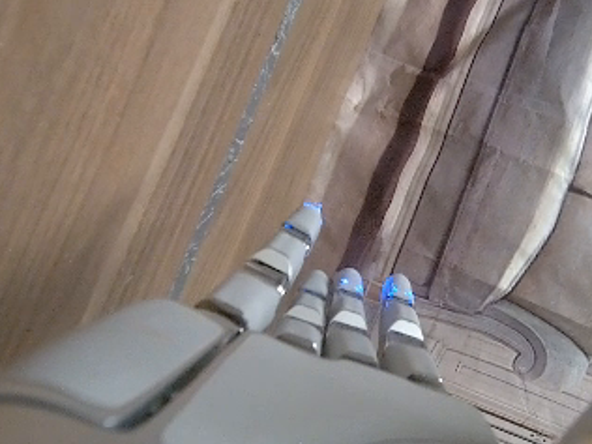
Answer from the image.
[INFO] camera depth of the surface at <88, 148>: 7.9 in.
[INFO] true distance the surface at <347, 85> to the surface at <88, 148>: 16.4 in.
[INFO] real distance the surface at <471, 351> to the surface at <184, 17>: 19.2 in.
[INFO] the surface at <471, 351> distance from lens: 20.8 in.
